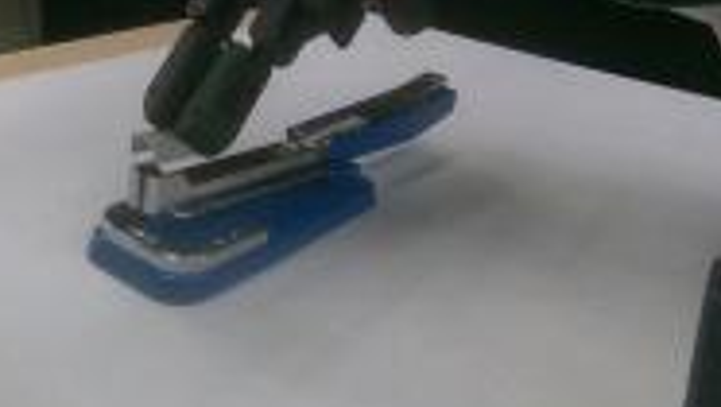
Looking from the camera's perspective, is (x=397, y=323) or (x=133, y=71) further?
(x=133, y=71)

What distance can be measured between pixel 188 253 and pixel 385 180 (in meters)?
0.15

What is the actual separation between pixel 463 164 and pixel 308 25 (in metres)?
0.17

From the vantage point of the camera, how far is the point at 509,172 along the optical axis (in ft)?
1.50

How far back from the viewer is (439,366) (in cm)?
28.8

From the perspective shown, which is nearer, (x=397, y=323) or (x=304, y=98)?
(x=397, y=323)

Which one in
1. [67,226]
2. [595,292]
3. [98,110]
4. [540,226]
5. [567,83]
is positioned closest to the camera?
[67,226]

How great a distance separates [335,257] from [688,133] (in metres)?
0.31

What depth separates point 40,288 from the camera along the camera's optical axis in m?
0.29

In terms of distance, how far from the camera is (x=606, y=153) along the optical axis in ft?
1.66

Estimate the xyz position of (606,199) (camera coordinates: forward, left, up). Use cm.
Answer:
(44.4, -11.9, 0.1)

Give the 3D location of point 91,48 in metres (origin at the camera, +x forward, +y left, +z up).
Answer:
(0.569, 0.188, 0.108)

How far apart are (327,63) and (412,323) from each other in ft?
1.02

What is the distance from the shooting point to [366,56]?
62.0cm

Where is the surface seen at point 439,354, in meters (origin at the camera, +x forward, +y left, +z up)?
(0.294, -0.026, -0.052)

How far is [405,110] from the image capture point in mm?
412

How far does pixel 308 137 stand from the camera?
14.59 inches

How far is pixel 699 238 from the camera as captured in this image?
1.377 feet

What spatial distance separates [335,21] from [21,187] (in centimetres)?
15.6

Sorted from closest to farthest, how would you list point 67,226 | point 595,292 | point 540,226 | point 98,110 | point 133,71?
point 67,226, point 595,292, point 540,226, point 98,110, point 133,71

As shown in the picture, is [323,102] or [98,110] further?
[323,102]

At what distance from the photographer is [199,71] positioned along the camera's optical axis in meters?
0.30

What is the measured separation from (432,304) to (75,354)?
13.4 cm
